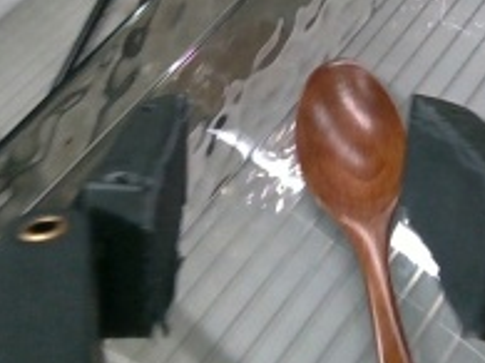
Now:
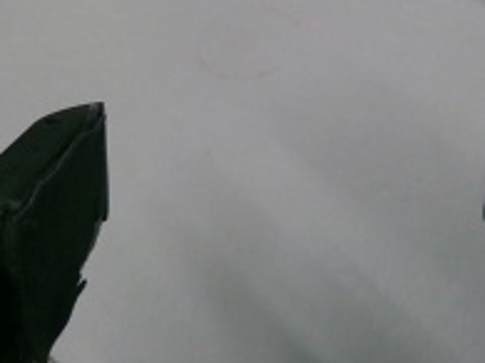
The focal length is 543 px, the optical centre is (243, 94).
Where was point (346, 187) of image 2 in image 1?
out of view
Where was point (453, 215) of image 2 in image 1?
out of view
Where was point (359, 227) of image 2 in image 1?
out of view
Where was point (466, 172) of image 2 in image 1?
out of view
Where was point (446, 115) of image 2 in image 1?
out of view
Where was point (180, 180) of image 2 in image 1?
out of view
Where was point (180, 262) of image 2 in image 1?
out of view
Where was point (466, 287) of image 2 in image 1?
out of view
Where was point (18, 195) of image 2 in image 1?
on the gripper
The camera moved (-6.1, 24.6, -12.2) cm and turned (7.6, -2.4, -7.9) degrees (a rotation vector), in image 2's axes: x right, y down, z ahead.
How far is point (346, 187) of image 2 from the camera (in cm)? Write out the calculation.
Same point in image 1: out of view, so can't triangulate
Depth by eye: about 15.1 cm
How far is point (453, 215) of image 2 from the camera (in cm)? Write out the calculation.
Same point in image 1: out of view, so can't triangulate
Depth by eye: about 14.0 cm
